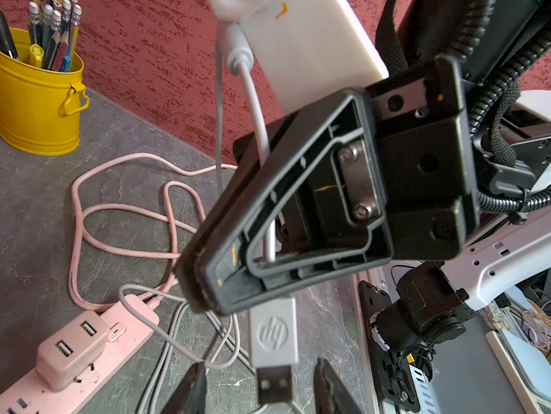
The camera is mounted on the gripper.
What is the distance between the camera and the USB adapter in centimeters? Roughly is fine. The depth is 18 centimetres.
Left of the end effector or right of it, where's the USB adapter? Left!
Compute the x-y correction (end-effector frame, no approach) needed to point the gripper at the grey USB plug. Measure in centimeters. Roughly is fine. Adjust 0 centimetres right and 2 centimetres up.
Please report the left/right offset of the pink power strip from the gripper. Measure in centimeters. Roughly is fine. Around 16 centimetres left.
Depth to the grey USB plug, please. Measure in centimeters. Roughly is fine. Close to 9 centimetres.
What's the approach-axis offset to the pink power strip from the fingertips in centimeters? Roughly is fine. 6 centimetres more.
